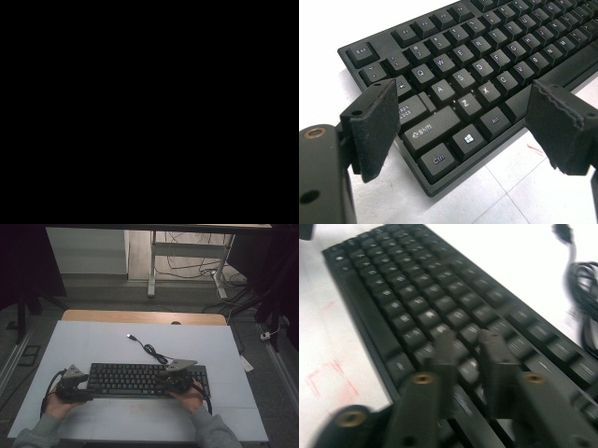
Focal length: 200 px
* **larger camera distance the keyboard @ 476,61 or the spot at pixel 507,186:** The keyboard @ 476,61.
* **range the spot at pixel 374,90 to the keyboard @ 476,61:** 9.6 centimetres.
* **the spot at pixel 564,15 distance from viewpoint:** 19.6 centimetres.
